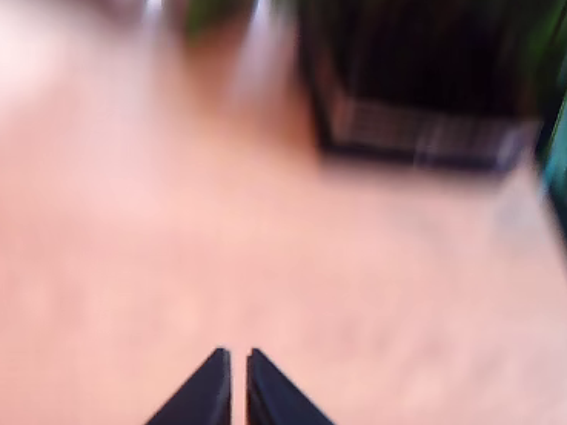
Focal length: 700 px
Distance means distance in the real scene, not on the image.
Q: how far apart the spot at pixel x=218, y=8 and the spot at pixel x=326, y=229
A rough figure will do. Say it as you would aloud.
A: One hundred sixty millimetres.
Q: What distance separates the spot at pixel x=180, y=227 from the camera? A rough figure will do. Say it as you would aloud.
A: Three hundred fifty-four millimetres.
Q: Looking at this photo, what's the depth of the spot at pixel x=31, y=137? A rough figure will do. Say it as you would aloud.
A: Three hundred sixty-five millimetres.
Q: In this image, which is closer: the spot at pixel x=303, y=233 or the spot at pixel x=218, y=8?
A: The spot at pixel x=303, y=233.
